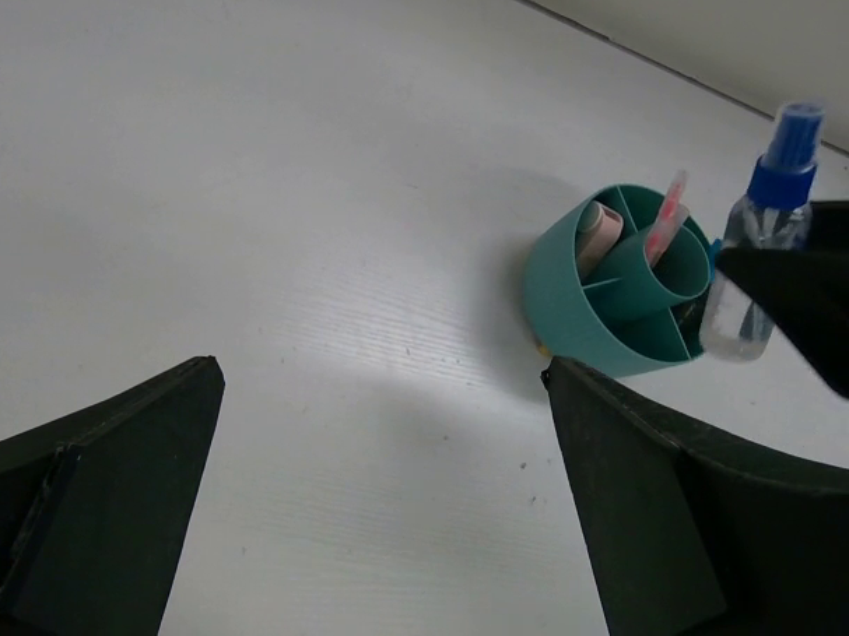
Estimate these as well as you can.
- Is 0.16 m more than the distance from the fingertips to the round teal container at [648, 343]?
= No
